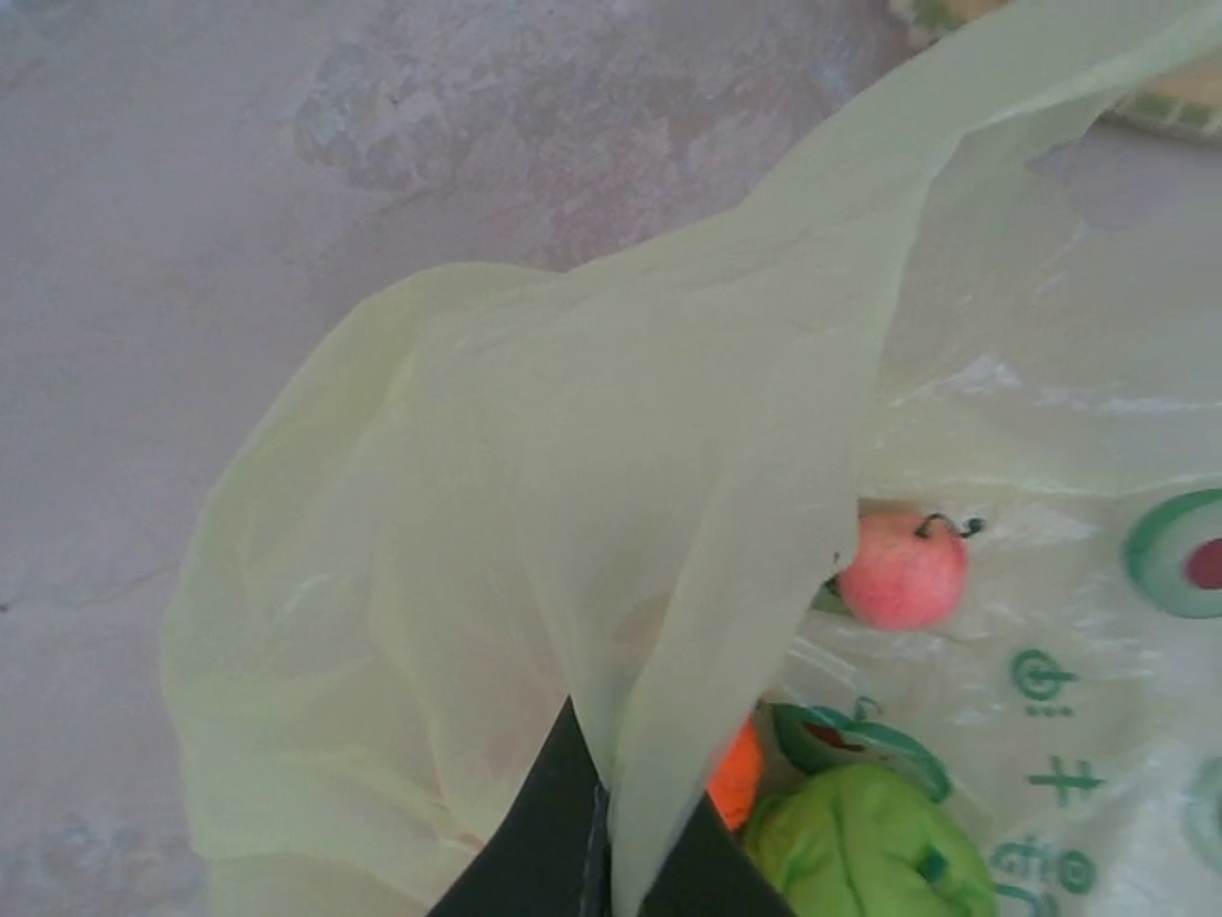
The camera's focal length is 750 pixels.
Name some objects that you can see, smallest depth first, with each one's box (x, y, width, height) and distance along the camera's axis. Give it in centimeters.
green toy vegetable: [745, 764, 252, 153]; 21.3 cm
orange toy fruit: [706, 720, 60, 111]; 22.9 cm
small red toy apple: [832, 512, 151, 118]; 24.0 cm

